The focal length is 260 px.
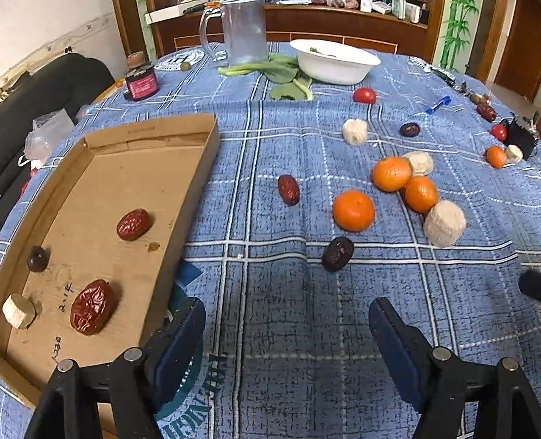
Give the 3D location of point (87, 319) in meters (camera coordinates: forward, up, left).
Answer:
(0.139, -0.068, 0.130)

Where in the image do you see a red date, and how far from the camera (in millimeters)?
[289, 190], 217 millimeters

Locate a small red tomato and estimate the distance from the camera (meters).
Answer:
(364, 95), 0.318 meters

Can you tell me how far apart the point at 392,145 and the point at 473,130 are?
0.190 metres

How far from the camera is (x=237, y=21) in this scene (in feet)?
1.171

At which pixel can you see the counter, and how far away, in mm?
(289, 149), 265 mm

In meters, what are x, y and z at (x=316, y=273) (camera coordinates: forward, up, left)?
(0.181, -0.039, -0.032)

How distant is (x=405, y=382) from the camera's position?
6.1 cm

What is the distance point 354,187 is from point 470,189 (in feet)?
0.472

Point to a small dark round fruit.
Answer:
(38, 259)

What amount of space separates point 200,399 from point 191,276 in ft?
0.294

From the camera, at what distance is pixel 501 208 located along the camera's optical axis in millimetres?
205

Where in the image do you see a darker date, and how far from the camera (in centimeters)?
(338,253), 17.3 centimeters

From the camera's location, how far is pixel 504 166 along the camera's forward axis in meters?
0.247

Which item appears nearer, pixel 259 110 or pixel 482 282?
pixel 482 282

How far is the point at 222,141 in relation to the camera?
288 millimetres

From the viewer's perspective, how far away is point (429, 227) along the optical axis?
7.28 inches

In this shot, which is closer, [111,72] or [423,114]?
[423,114]

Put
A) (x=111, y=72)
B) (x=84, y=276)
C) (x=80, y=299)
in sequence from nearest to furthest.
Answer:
(x=80, y=299) → (x=84, y=276) → (x=111, y=72)

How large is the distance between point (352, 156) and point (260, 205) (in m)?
0.116

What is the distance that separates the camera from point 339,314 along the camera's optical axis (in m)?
0.160

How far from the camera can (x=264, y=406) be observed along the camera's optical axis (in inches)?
4.85

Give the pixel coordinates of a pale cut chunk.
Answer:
(19, 312)
